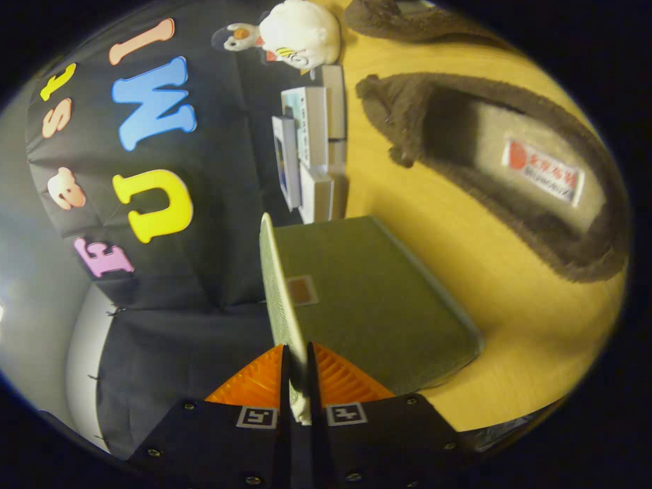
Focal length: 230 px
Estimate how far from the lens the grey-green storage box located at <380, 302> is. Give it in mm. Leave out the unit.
193
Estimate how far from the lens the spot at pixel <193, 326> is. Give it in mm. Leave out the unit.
939
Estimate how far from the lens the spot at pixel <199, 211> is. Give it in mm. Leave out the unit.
783
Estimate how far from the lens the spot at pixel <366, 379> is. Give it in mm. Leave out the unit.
90
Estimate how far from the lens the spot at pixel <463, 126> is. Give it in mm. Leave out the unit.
138
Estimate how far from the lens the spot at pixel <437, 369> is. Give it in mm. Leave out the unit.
139
